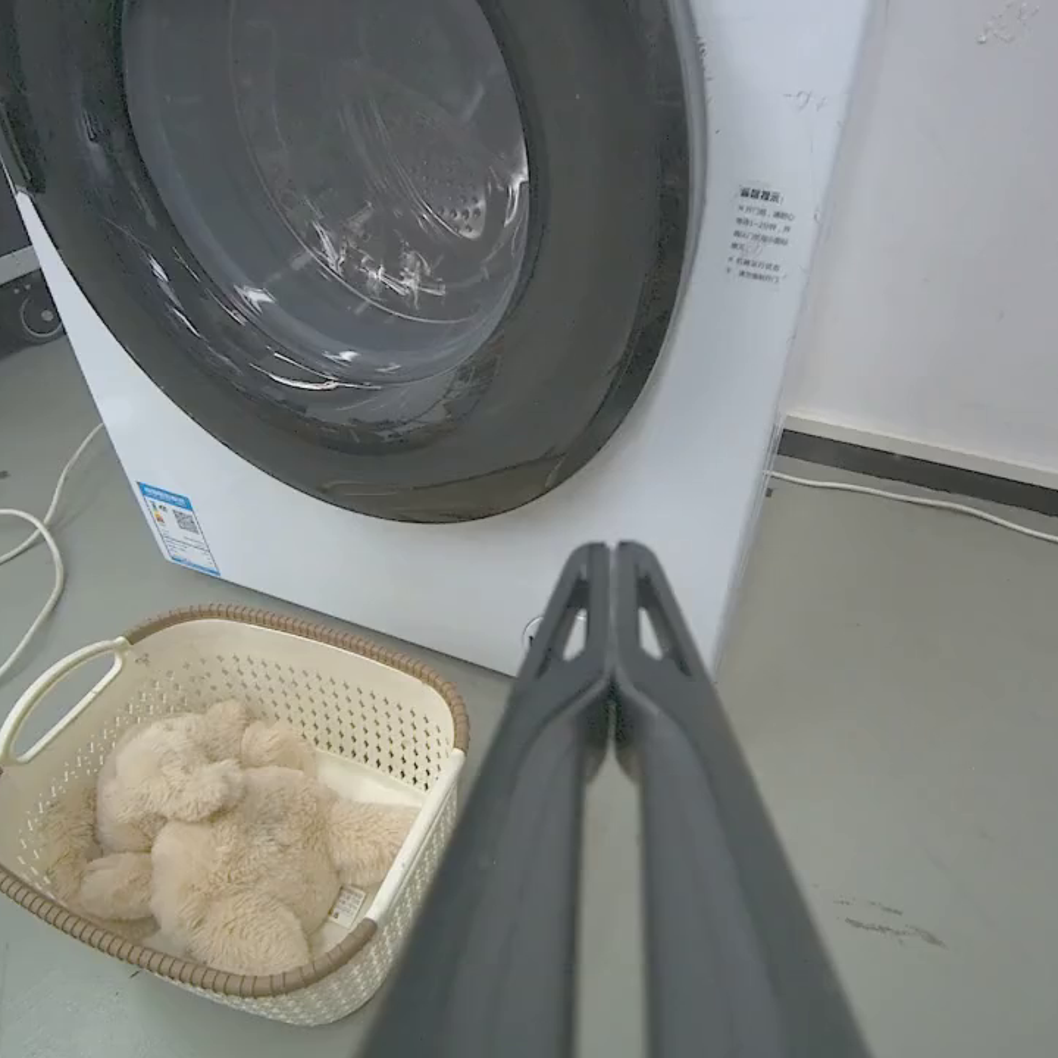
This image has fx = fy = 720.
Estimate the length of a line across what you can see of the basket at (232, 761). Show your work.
Real size ≈ 24.8 cm
Opposite edges: (143, 969), (293, 619)
Size in pixels = √((293 - 143)² + (969 - 619)²) = 381 px
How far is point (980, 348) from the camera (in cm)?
87.0
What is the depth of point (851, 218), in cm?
83.4
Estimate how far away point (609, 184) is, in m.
0.349
